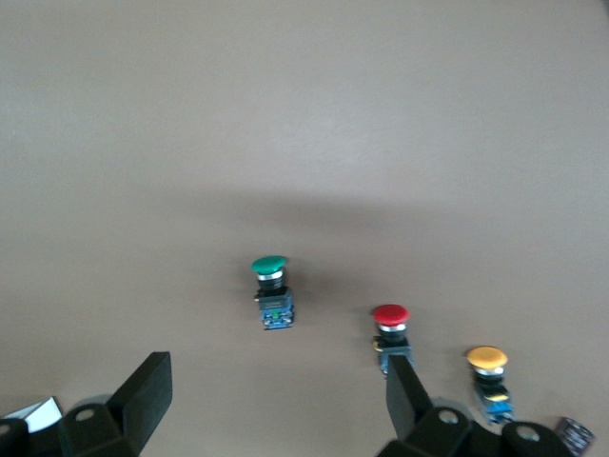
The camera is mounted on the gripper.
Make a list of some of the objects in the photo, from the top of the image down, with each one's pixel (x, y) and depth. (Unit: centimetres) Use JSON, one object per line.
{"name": "green push button", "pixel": [266, 265], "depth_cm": 41.1}
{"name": "red push button", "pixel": [392, 314], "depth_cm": 41.3}
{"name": "yellow push button", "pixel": [483, 358], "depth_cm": 41.1}

